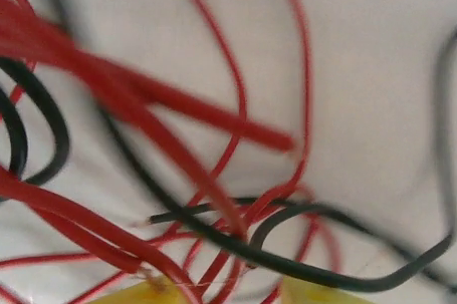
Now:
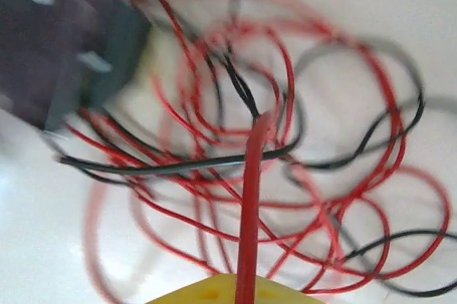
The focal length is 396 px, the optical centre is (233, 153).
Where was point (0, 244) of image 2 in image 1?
out of view
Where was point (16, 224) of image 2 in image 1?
out of view
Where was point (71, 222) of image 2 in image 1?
out of view
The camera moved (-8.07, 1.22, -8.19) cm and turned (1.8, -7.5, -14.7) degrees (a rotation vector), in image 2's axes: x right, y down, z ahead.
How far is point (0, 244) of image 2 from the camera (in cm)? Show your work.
Match in image 1: out of view, so can't triangulate
Depth ≈ 28.1 cm
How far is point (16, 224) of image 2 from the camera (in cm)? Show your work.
Match in image 1: out of view, so can't triangulate
Depth ≈ 27.9 cm
